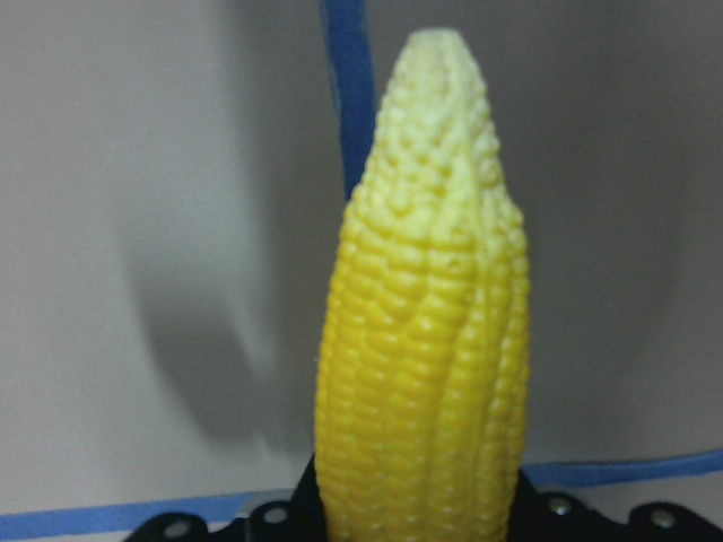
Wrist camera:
In terms of distance from the camera, does the surface at (5, 79) exceed the surface at (73, 482)? Yes or no?
no

From where this photo was taken, how far away is the surface at (185, 277)?
140 millimetres

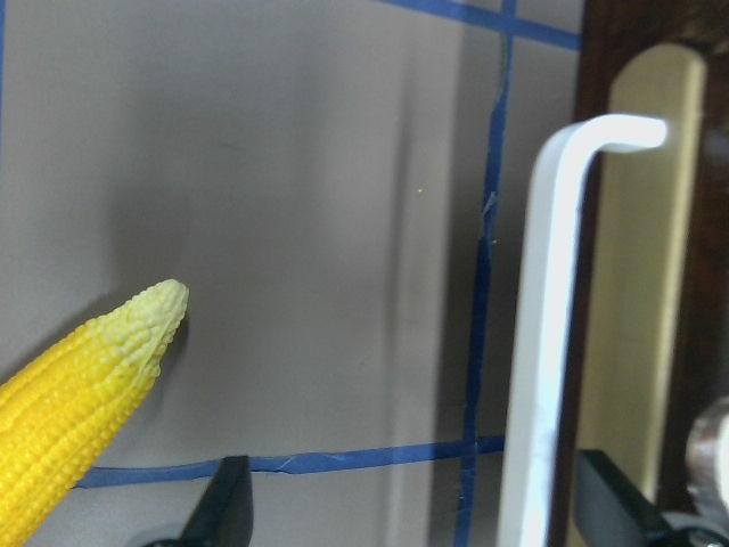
In terms of distance from the camera, does the surface at (112, 507) exceed the surface at (31, 399)? Yes or no?
yes

From where this photo was taken, how far away is the surface at (649, 489)?
149 millimetres

